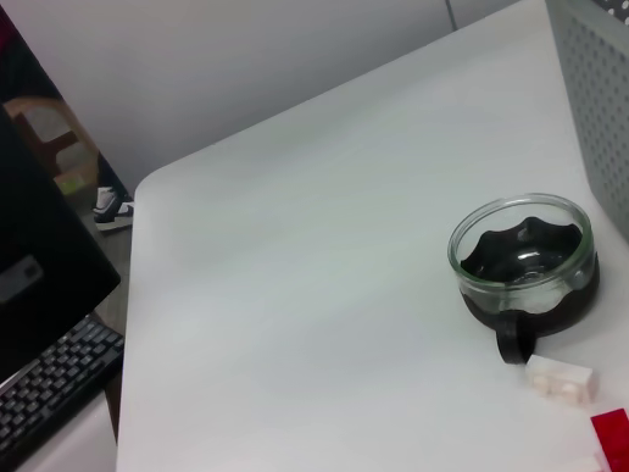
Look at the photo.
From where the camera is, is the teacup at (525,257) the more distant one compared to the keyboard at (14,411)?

No

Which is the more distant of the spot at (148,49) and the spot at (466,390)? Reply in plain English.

Looking at the spot at (148,49) and the spot at (466,390), the one further back is the spot at (148,49).

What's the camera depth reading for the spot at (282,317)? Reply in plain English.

The camera sees the spot at (282,317) at a depth of 48.7 centimeters.

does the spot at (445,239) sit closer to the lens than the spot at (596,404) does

No

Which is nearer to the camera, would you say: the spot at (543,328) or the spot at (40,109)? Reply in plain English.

Between the spot at (543,328) and the spot at (40,109), the one more in the foreground is the spot at (543,328).

